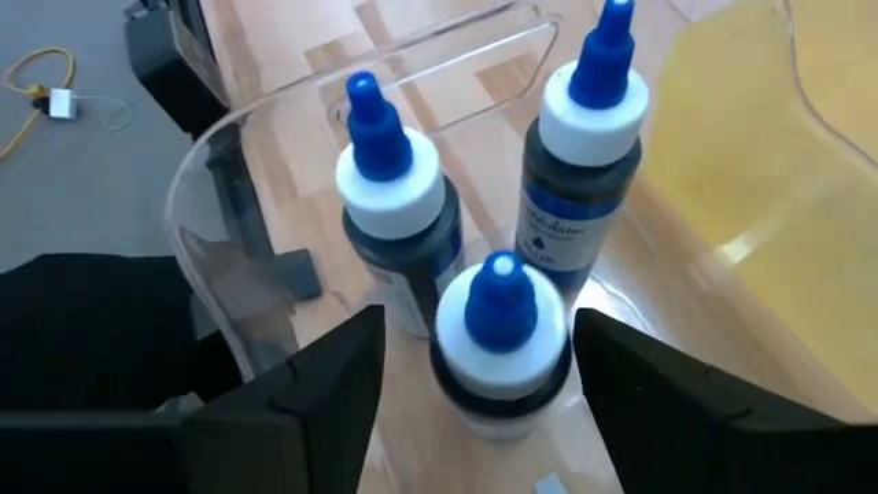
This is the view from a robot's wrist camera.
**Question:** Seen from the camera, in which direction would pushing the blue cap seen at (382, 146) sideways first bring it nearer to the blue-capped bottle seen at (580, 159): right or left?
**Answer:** right

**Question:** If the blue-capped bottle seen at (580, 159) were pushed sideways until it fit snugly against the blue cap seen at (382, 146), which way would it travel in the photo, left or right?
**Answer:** left

